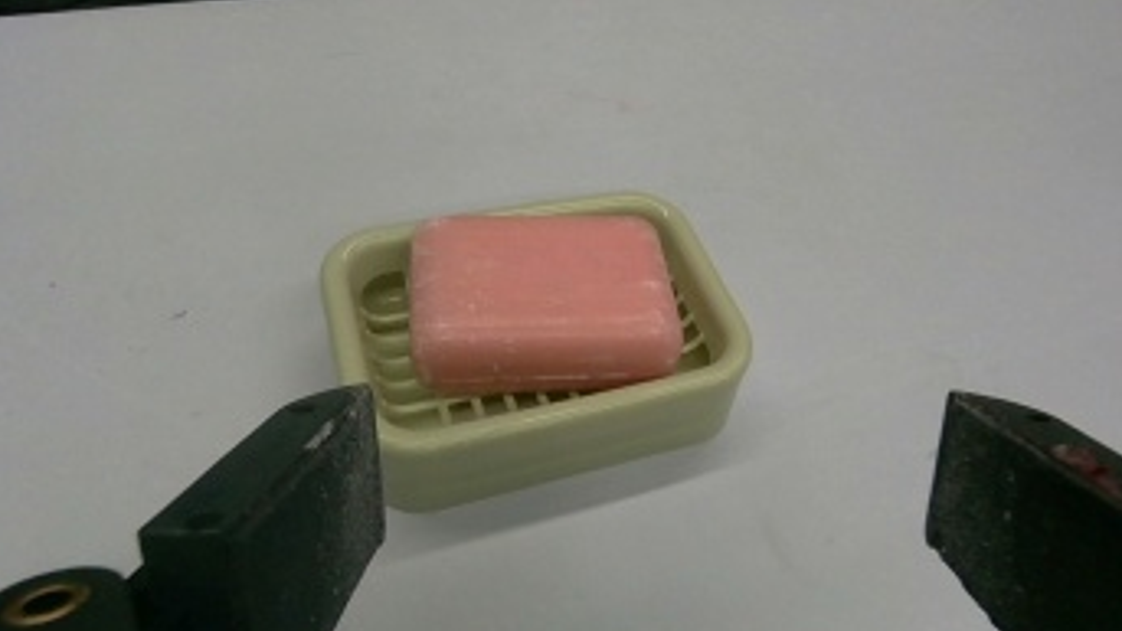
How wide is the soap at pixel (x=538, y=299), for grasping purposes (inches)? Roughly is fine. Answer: I'd say 3 inches.
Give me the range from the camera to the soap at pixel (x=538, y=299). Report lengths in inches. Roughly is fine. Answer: 8 inches or so.
